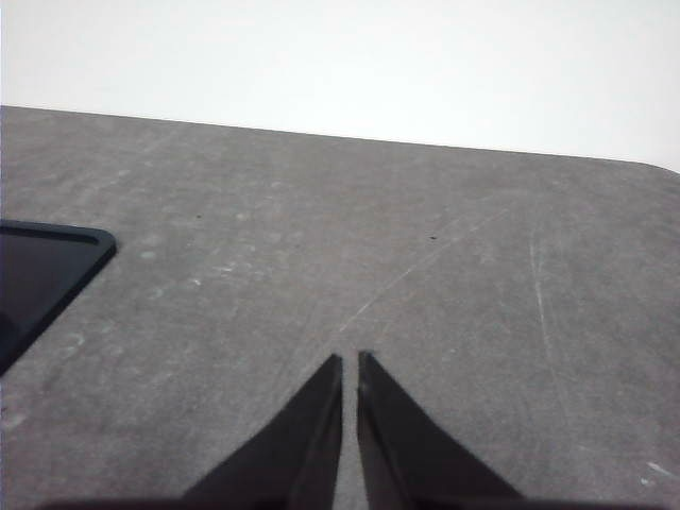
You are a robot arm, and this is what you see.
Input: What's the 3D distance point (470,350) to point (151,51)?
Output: Around 0.594 meters
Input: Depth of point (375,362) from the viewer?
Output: Around 0.119 meters
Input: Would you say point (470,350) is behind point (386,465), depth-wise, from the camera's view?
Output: Yes
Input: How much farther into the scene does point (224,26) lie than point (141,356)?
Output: Around 0.339 meters
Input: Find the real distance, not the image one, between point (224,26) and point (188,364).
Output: Around 0.508 meters
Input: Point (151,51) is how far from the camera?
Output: Around 0.662 meters
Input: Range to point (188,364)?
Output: Around 0.298 meters
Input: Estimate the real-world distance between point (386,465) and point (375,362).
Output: Around 0.040 meters
